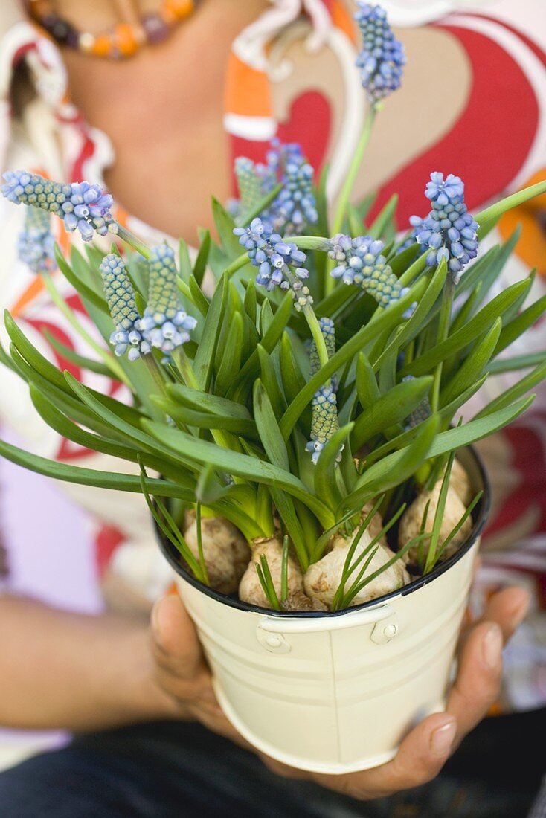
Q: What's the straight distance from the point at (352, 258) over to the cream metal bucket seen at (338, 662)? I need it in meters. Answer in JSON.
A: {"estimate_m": 0.158}
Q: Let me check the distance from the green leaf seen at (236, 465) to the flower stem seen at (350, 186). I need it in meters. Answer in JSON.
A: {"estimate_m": 0.146}
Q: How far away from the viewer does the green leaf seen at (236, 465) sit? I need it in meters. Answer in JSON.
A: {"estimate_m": 0.376}
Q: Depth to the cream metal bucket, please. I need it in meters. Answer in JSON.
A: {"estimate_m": 0.429}
